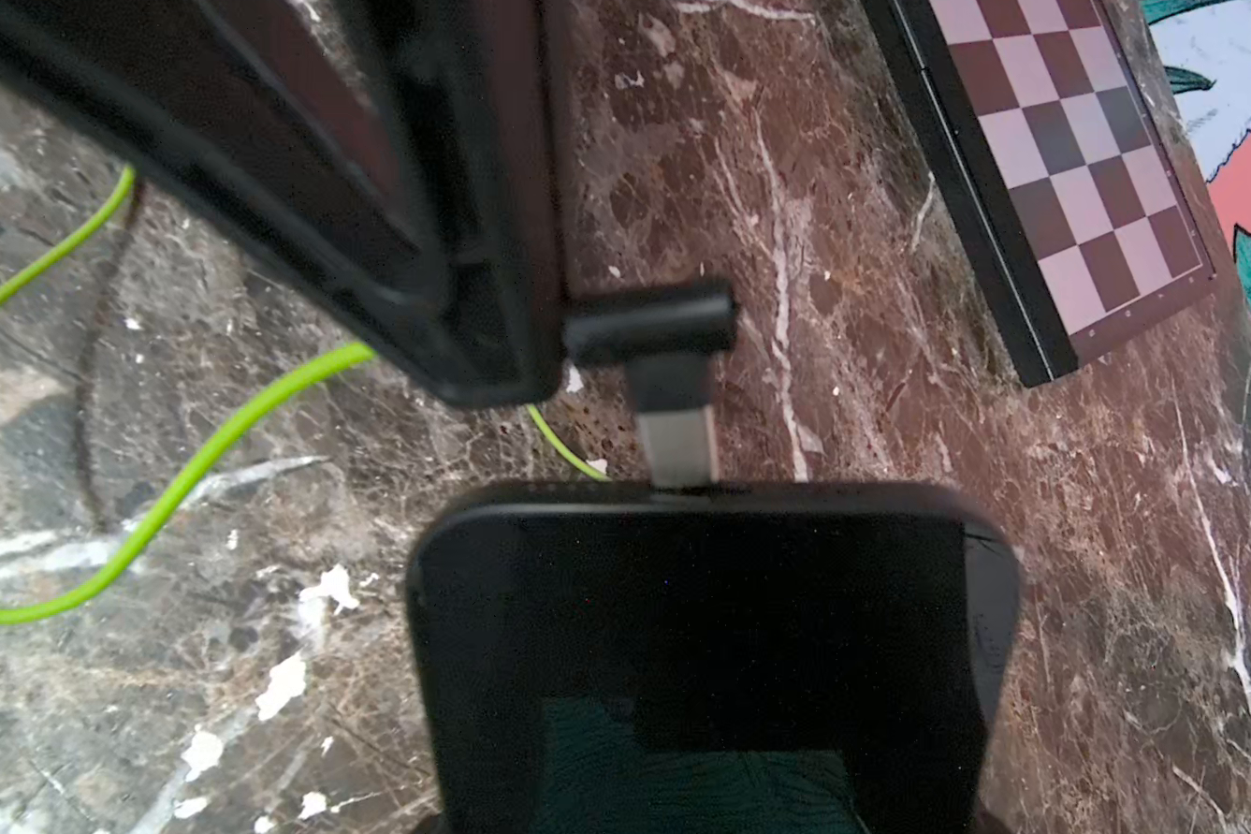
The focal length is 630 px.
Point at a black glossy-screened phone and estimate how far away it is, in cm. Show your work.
Pixel: (710, 673)
Edges: (436, 759), (981, 759)
Size in the image = 981 − 436 = 545 px
Actual size ≈ 6.5 cm
Depth = focal length × actual size ÷ size in the image = 630 × 6.5 ÷ 545 = 7.5 cm
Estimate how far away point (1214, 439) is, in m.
0.361
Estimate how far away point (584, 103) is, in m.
0.223
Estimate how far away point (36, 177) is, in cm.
15.4
